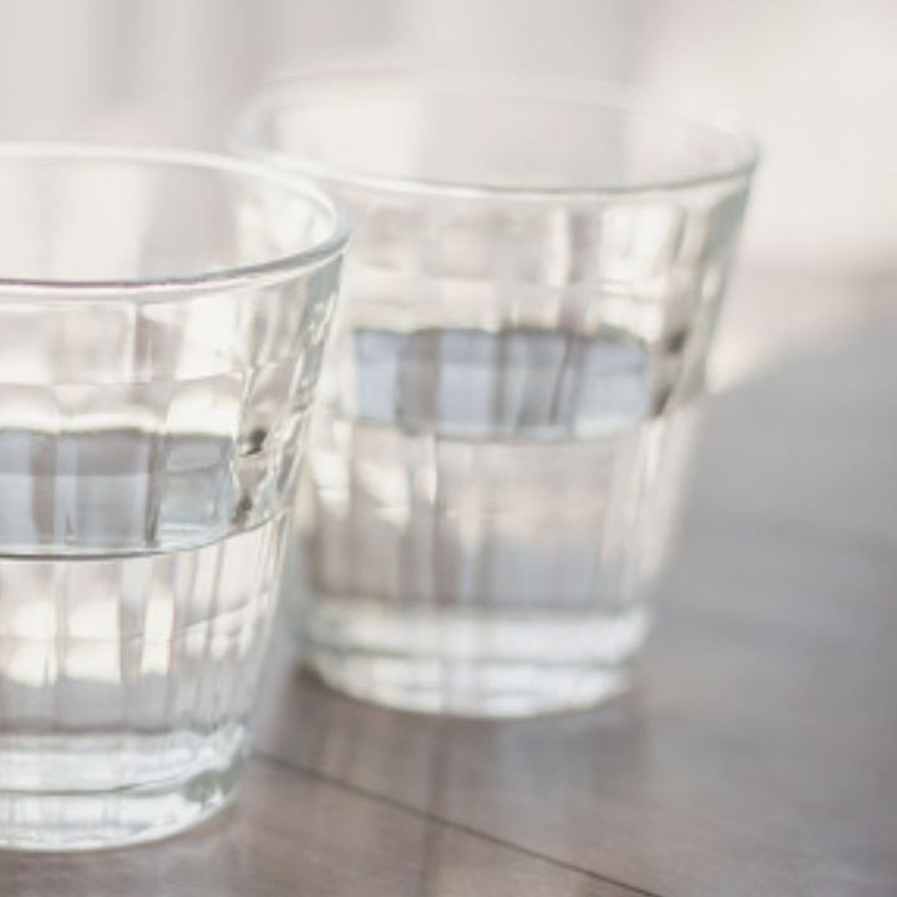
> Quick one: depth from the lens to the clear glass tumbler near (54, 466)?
0.505m
